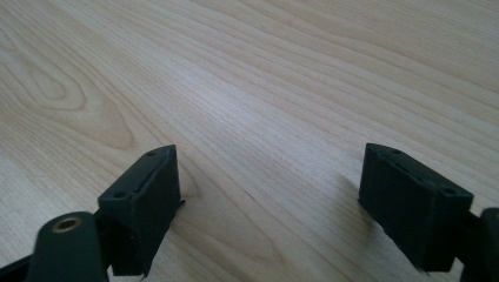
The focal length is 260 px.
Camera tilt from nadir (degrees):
29
